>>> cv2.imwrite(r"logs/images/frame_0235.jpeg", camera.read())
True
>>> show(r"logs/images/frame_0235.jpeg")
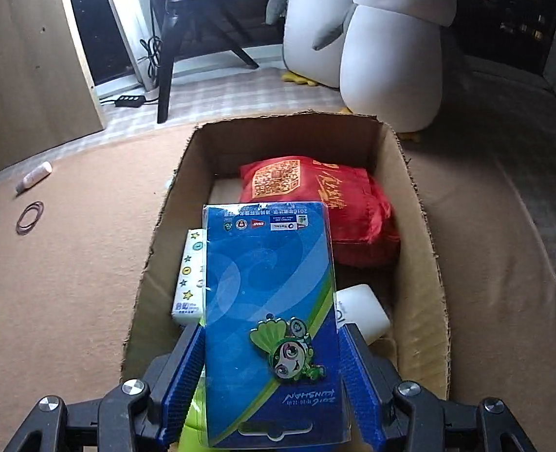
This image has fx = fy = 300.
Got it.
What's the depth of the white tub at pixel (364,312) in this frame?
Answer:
Approximately 18.0 cm.
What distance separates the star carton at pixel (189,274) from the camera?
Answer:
Approximately 20.5 cm.
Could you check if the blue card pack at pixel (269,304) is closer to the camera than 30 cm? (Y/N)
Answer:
Y.
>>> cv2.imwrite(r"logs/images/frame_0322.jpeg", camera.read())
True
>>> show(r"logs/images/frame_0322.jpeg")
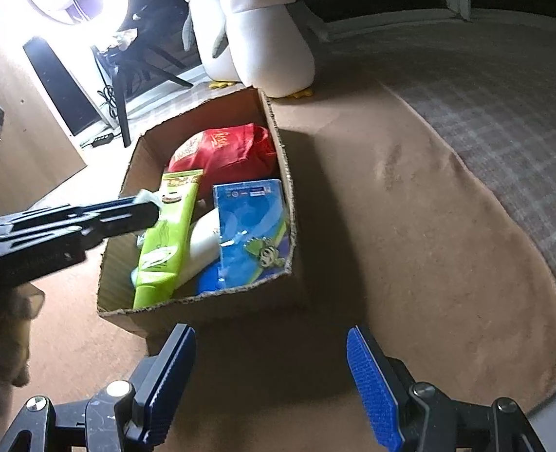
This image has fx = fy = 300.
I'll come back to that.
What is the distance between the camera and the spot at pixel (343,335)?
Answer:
Approximately 21.2 cm.
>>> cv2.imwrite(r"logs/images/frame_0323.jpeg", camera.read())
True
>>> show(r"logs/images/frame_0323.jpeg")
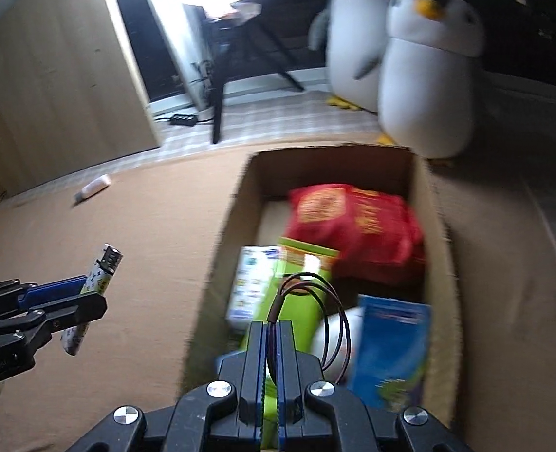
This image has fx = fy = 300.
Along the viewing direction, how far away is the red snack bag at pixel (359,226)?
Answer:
Approximately 23.1 cm.
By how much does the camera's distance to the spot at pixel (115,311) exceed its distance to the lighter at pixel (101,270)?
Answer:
Approximately 12.7 cm.
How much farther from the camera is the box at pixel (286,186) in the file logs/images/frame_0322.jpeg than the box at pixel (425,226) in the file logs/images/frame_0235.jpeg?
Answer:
6.7 cm.
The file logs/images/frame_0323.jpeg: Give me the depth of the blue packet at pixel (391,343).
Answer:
Approximately 19.0 cm.
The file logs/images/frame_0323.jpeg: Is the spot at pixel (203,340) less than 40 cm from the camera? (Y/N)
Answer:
Y.
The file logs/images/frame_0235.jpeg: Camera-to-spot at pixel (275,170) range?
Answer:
Approximately 22.7 cm.
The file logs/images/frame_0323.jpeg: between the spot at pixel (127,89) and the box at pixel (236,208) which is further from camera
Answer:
The spot at pixel (127,89).
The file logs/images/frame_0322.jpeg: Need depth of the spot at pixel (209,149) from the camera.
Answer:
Approximately 30.0 cm.
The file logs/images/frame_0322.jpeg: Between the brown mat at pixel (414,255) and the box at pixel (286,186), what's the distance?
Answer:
Approximately 12.1 cm.
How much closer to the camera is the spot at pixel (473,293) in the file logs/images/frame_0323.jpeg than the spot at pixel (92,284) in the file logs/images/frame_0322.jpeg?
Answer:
9.0 cm.
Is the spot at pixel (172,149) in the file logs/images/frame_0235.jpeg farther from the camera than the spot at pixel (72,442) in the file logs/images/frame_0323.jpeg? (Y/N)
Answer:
Y.
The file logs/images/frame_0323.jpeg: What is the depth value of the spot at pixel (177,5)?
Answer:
Approximately 39.5 cm.
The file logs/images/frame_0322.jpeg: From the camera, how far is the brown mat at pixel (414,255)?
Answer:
Approximately 23.3 cm.
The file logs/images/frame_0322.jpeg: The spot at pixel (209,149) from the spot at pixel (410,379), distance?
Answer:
Approximately 27.9 cm.
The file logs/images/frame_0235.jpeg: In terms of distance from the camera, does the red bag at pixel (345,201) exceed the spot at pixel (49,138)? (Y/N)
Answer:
N.
